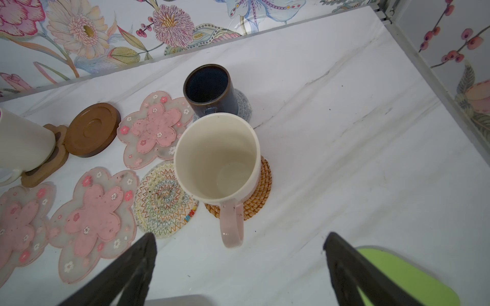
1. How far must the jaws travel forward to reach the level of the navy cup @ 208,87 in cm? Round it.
Something like 20 cm.
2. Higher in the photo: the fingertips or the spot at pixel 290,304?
The fingertips are higher in the photo.
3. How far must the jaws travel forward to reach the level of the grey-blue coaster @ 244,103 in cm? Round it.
Something like 23 cm.
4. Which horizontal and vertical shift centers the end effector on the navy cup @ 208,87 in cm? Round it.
Just 4 cm to the left and 4 cm up.
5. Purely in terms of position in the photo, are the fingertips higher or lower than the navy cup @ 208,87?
The fingertips are lower in the photo.
